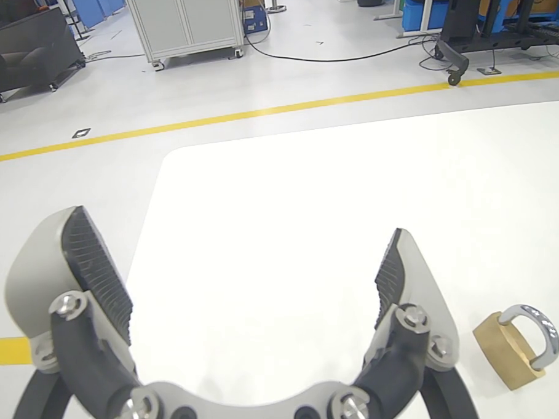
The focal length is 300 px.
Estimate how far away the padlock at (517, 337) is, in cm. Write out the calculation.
True size: about 4.7 cm
Endpoints: (502, 311), (541, 377)
Size in the image = sqrt((541 - 502)^2 + (377 - 311)^2) = 77 px
Depth = focal length * true size / size in the image = 300 * 4.7 / 77 = 18.3 cm
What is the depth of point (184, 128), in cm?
212.8
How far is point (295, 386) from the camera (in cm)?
21.8
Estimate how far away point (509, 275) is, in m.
0.249
